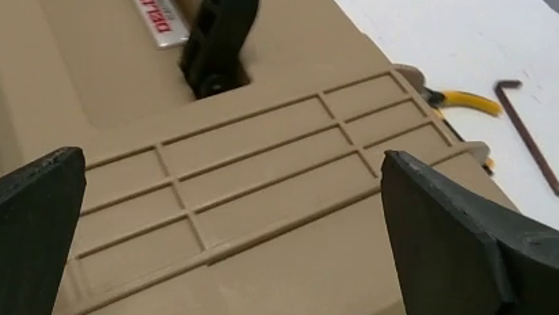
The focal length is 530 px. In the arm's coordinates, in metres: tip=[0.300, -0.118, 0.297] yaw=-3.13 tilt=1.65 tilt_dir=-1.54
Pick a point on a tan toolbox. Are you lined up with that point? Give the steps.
Tan toolbox: pixel (229, 292)
Going straight down, the gripper lands at: (196, 276)
Gap right in the picture ≈ 0.013 m
Gap up in the picture ≈ -0.004 m
Picture right, in the arm's axes = (cos(yaw), sin(yaw)) = (cos(-3.13), sin(-3.13)) = (-1.000, -0.012)
Picture up, in the arm's axes = (-sin(yaw), cos(yaw)) = (0.012, -1.000)
Move = gap right * picture right + gap up * picture up = 0.013 * (-1.000, -0.012) + (-0.004) * (0.012, -1.000) = (-0.013, 0.004) m
Target = tip + move = (0.300, -0.118) + (-0.013, 0.004) = (0.287, -0.114) m
Length of the move = sqrt((-0.013)^2 + 0.004^2) = 0.014 m
Lined up (within 0.02 m)? 0.014 < 0.02, so yes
